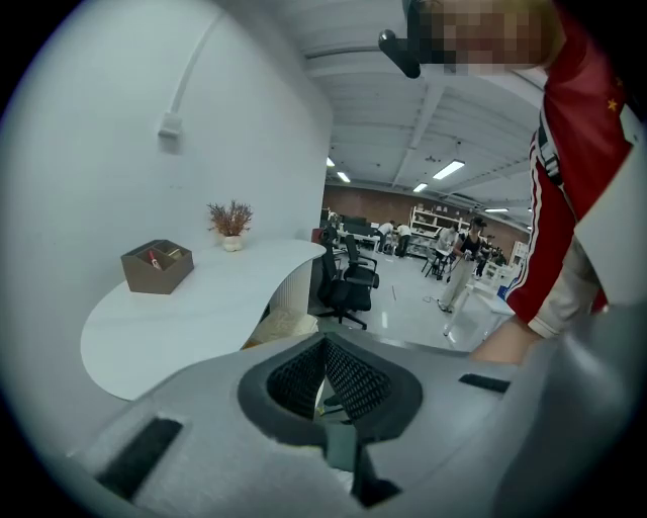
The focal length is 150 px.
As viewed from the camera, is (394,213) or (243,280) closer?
(243,280)

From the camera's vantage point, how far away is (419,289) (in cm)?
288.1

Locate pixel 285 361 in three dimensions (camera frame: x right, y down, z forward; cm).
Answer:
(-1.9, 5.5, 7.0)

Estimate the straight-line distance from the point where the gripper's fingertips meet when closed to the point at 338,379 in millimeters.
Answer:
37

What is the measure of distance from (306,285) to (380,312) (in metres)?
1.55

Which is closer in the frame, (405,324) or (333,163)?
(405,324)

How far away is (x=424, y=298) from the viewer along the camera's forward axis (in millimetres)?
2553

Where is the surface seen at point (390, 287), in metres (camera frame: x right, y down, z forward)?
(1.358, 0.581, 2.843)

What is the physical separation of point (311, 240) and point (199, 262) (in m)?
1.70

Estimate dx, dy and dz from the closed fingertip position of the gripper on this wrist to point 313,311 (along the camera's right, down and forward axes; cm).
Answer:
(-11.3, 60.4, 173.1)

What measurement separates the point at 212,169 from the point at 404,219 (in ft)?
18.29

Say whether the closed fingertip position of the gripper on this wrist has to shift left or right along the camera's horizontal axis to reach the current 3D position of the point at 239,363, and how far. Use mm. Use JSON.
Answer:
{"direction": "left", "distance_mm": 52}

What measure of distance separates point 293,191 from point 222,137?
878 millimetres

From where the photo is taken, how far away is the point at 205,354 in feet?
0.70

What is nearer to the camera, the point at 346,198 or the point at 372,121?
the point at 372,121

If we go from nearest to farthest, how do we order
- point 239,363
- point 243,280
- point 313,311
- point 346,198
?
point 239,363 → point 243,280 → point 313,311 → point 346,198

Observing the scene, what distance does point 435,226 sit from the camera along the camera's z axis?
4.62 metres

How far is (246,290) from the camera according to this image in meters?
0.44

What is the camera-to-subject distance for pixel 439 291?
113.83 inches

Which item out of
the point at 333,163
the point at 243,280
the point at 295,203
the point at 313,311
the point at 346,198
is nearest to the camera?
the point at 243,280

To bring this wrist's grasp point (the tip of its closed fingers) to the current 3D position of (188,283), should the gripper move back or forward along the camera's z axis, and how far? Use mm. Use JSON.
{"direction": "forward", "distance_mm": 296}

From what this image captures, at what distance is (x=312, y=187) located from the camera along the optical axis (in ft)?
6.02

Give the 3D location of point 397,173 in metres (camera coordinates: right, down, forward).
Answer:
(2.274, -2.569, 3.966)

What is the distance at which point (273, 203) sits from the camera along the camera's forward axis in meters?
1.21

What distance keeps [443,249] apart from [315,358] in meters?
4.53

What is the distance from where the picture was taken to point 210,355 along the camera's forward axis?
0.706 feet

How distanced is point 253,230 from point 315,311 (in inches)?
49.28
